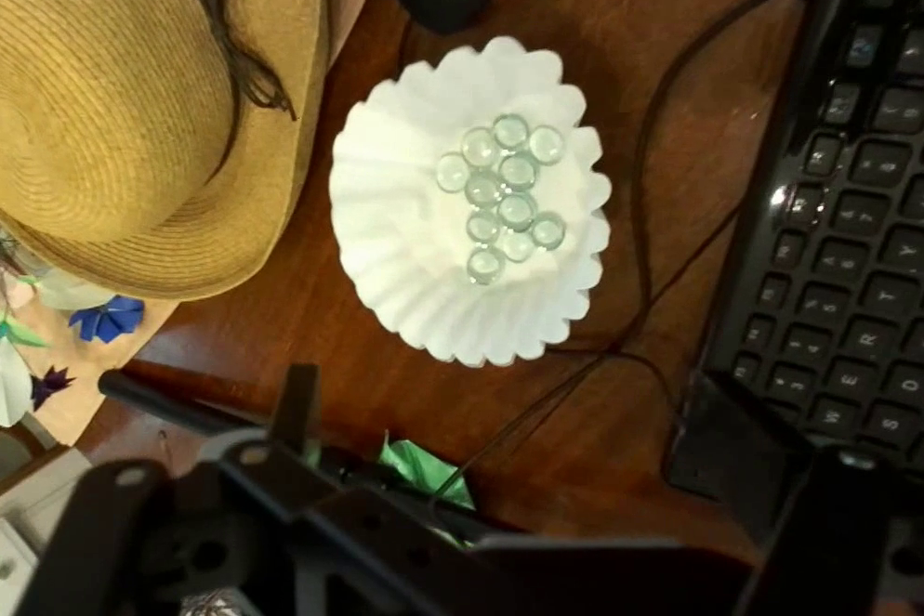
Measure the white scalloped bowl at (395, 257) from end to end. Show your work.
True span ≈ 14.2 cm
Edges: (437, 65), (509, 364)
Apparent span = √((509 − 437)² + (364 − 65)²) = 308 px
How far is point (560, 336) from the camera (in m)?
0.310
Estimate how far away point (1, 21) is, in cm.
30.3
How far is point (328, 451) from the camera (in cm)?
49.6
